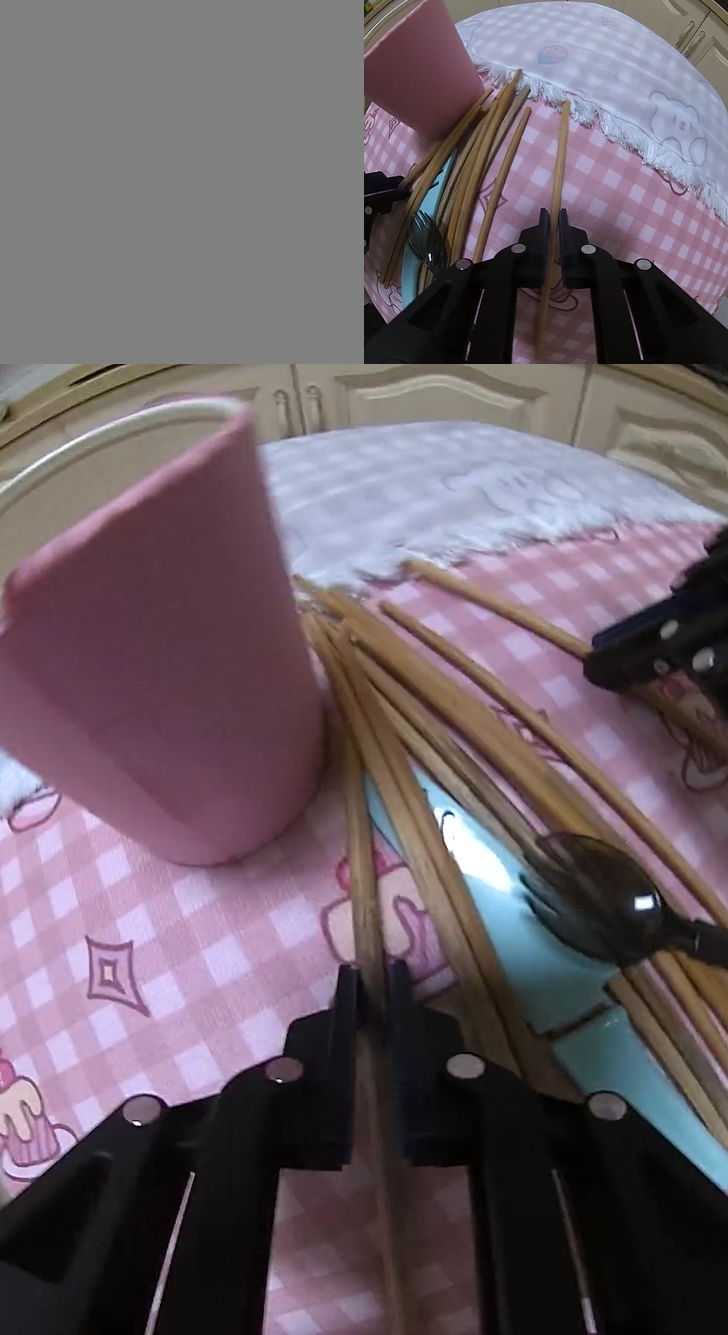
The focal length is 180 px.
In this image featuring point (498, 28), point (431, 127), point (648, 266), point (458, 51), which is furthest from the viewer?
point (498, 28)

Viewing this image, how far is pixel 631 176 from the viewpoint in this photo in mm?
131

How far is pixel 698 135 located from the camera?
0.423ft

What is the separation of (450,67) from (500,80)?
0.062 meters

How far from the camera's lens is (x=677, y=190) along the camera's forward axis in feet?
0.417

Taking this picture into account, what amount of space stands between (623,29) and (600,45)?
60mm

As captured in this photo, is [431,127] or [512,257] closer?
[512,257]

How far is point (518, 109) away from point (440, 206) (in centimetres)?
10.3

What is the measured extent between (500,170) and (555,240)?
0.214 ft

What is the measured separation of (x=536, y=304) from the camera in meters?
0.120

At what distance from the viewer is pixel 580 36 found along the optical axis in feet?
0.492

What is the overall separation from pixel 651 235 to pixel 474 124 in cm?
17.5

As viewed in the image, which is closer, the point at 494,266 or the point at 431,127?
the point at 494,266

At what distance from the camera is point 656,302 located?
0.045 meters

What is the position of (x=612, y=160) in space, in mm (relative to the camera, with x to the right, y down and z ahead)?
(52, -16, 133)

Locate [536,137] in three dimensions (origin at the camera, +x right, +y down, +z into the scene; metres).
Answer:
(-0.008, -0.034, 0.138)

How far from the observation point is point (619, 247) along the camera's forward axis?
12.4cm

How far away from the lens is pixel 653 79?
139 mm

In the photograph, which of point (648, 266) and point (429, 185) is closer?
point (648, 266)

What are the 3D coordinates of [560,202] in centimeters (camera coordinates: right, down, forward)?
(1.1, 1.5, 13.1)

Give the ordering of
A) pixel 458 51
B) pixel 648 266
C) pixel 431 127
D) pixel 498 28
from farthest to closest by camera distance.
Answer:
pixel 498 28, pixel 431 127, pixel 458 51, pixel 648 266

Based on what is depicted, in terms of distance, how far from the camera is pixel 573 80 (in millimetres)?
140

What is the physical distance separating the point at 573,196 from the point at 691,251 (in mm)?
130
